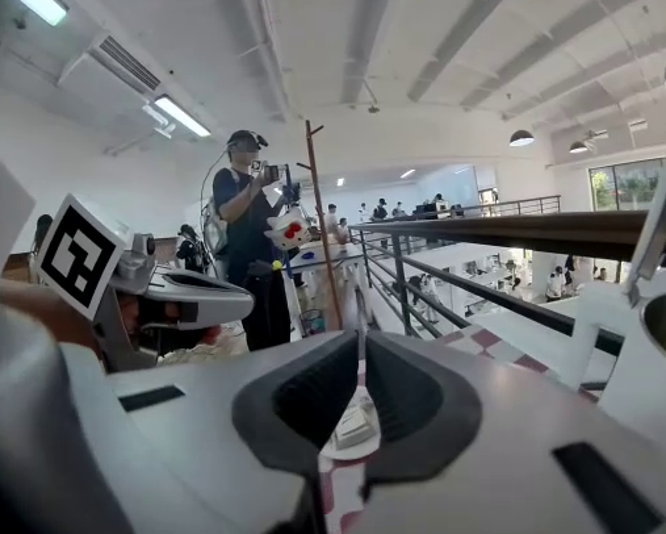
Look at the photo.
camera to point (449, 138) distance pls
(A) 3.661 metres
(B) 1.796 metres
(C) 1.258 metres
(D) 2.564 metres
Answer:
A
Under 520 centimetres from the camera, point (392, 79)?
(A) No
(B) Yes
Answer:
B
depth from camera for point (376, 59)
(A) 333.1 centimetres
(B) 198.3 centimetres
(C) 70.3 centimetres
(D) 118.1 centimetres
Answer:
B
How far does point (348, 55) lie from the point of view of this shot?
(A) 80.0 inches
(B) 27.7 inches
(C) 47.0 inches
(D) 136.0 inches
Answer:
A
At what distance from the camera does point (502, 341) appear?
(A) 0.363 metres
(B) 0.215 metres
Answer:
A
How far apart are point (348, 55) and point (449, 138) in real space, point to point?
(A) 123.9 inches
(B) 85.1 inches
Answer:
A
